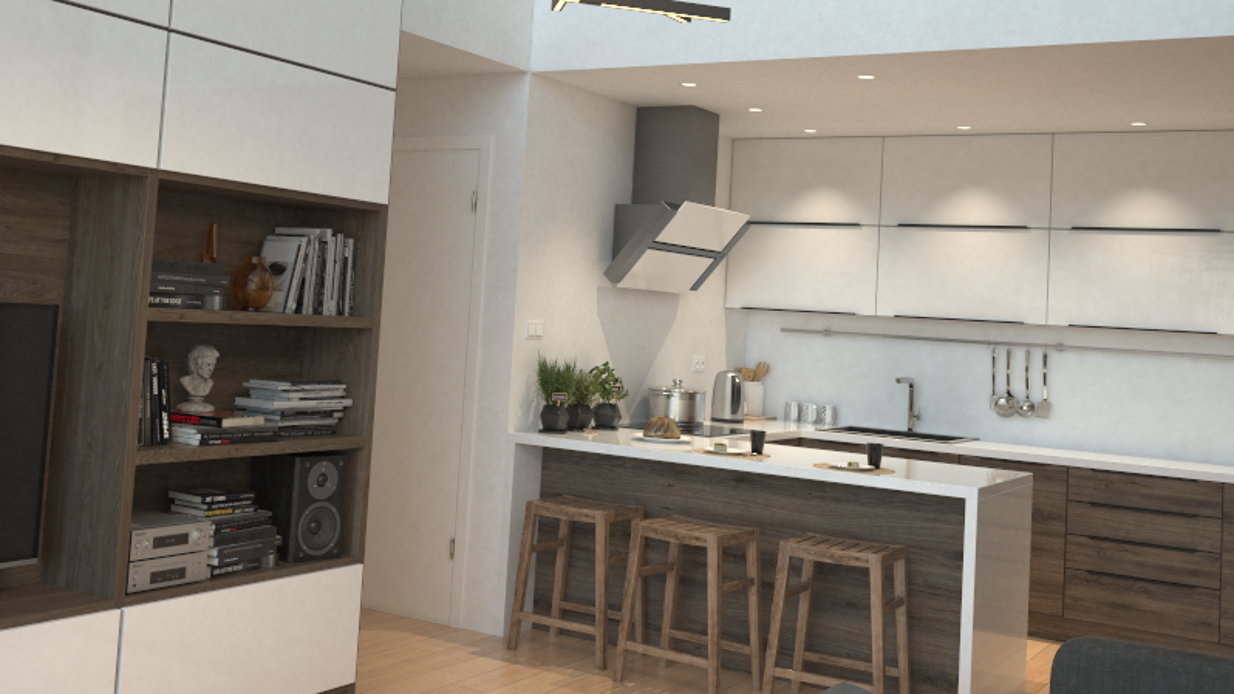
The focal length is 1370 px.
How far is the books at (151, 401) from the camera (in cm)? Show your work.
Endpoints: (153, 357), (153, 444)
Real size: about 25.4 cm
Size in pixels = 444 - 357 = 87 px
Distance = focal length * real size / size in pixels = 1370 * 25.4 / 87 = 400.0 cm
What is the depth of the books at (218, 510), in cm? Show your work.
Endpoints: (169, 509), (254, 511)
Real size: about 26.0 cm
Size in pixels = sqrt((254 - 169)^2 + (511 - 509)^2) = 85 px
Distance = focal length * real size / size in pixels = 1370 * 26.0 / 85 = 419.1 cm
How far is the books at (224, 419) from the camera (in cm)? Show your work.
Endpoints: (171, 420), (265, 420)
Real size: about 29.0 cm
Size in pixels = 265 - 171 = 94 px
Distance = focal length * real size / size in pixels = 1370 * 29.0 / 94 = 422.7 cm
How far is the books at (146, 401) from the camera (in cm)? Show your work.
Endpoints: (147, 357), (145, 446)
Real size: about 25.4 cm
Size in pixels = sqrt((147 - 145)^2 + (446 - 357)^2) = 89 px
Distance = focal length * real size / size in pixels = 1370 * 25.4 / 89 = 391.0 cm
